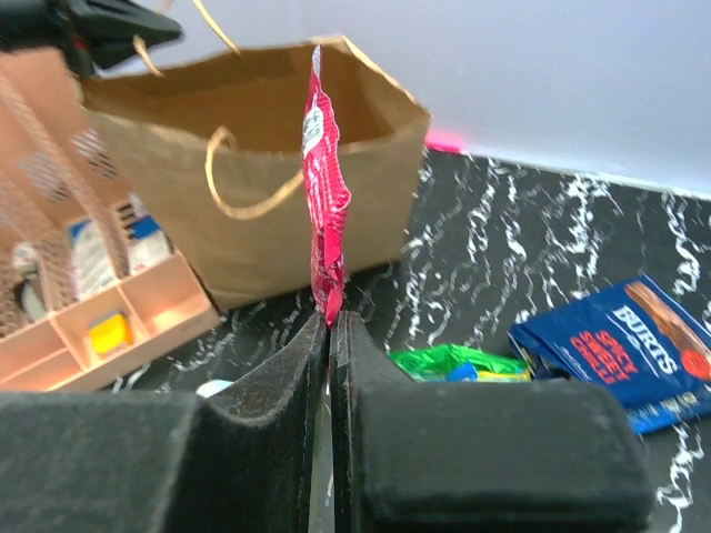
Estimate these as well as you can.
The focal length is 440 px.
Checking the spot at (167, 244) against the spot at (222, 98), the farther from the camera turns out to be the spot at (167, 244).
From the lens, the spot at (459, 321) is about 22 inches away.
Between the spot at (222, 98) and the spot at (472, 193), the distance is 16 inches.
The distance from the camera to the spot at (493, 76) is 25 inches.
By my estimate, the spot at (57, 195) is 26 inches from the camera.
Along the camera's viewing axis, the spot at (472, 193) is 27 inches out.
